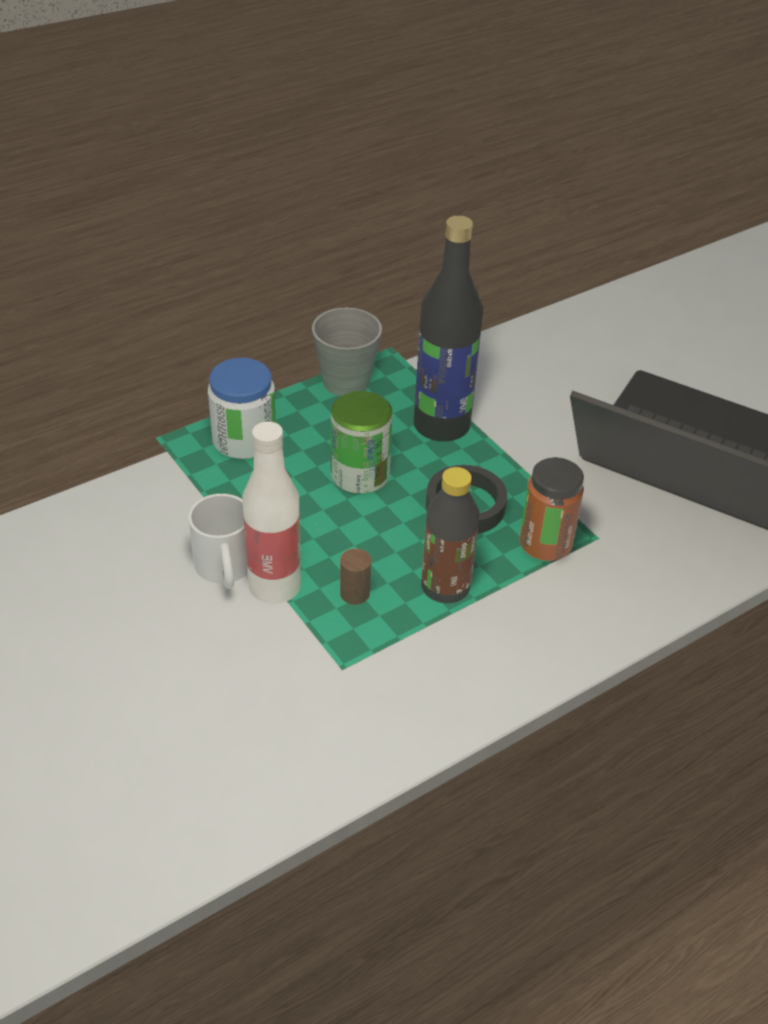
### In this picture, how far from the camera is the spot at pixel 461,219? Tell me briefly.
1.37 m from the camera.

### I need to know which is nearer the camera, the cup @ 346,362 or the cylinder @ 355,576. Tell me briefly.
It looks like the cylinder is nearer.

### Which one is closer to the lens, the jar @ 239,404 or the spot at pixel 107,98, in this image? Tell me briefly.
Closer: the jar @ 239,404

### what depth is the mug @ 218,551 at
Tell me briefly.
1.32 m.

